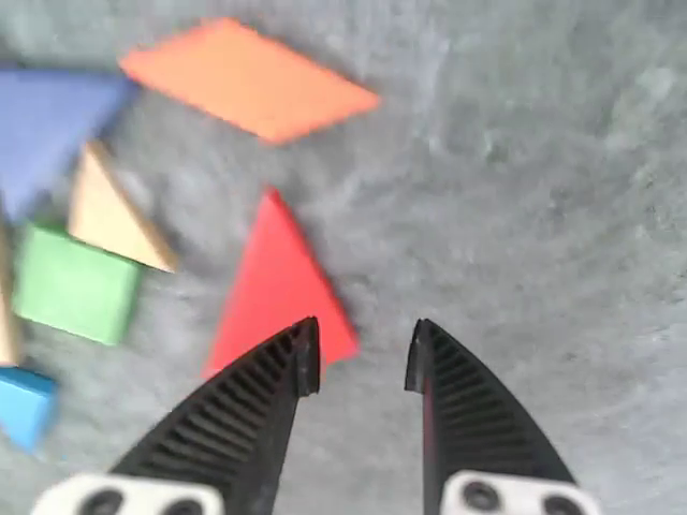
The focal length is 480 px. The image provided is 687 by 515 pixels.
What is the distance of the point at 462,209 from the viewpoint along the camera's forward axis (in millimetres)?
168

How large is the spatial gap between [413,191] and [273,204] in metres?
0.05

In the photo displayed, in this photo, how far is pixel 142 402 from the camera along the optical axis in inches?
7.80

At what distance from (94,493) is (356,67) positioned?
0.13 m

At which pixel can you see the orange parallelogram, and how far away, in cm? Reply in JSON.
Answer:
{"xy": [249, 77], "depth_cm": 14.5}

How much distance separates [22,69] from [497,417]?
165 millimetres

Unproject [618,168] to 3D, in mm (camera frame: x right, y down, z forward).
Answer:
(89, -30, 164)

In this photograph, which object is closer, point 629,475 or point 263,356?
point 263,356

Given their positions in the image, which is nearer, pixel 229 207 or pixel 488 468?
pixel 488 468

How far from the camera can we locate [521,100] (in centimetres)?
15.5

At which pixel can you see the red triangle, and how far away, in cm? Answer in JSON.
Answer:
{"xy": [274, 290], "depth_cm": 17.7}

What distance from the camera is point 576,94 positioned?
0.15 m

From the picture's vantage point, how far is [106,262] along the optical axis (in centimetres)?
16.7

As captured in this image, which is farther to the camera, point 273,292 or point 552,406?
point 552,406

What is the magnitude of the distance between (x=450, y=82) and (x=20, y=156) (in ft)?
0.45

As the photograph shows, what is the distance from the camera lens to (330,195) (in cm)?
16.6

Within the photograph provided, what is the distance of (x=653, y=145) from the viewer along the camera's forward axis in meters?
0.16

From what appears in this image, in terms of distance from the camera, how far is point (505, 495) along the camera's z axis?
0.07 metres

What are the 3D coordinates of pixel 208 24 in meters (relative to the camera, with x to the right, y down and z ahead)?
(-0.043, -0.070, 0.145)
